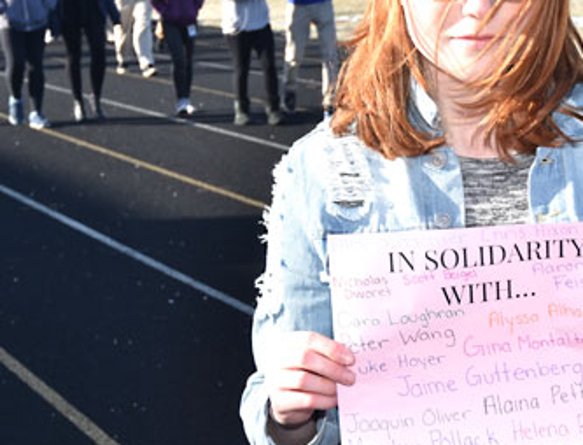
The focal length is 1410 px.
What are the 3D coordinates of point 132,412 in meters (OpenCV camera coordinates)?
(-0.70, 0.84, 6.23)

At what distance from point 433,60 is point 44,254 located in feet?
23.7

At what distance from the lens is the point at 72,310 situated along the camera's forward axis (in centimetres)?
777

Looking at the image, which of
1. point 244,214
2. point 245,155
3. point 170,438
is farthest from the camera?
point 245,155

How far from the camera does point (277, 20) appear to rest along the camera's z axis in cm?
2624

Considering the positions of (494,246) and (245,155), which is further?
(245,155)

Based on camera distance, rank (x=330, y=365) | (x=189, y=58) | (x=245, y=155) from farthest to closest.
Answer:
(x=189, y=58) → (x=245, y=155) → (x=330, y=365)

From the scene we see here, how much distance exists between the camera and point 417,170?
207 centimetres

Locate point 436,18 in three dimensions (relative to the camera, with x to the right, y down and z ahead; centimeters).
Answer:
(21, -29, 203)

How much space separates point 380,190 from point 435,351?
0.25 m

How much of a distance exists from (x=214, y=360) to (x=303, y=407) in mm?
4947

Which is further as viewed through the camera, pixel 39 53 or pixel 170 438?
pixel 39 53

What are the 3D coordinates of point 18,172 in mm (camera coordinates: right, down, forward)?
(-2333, -426, 11963)

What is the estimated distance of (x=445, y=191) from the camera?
81.5 inches

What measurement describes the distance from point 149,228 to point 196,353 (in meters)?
2.81

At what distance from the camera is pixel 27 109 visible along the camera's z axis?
52.3 feet

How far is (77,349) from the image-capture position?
7095 mm

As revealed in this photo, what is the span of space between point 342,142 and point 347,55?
513 millimetres

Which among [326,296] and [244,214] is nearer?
[326,296]

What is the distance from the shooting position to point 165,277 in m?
8.40

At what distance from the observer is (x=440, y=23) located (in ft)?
6.62

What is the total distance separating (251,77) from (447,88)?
15851mm

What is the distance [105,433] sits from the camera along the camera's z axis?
19.7 feet
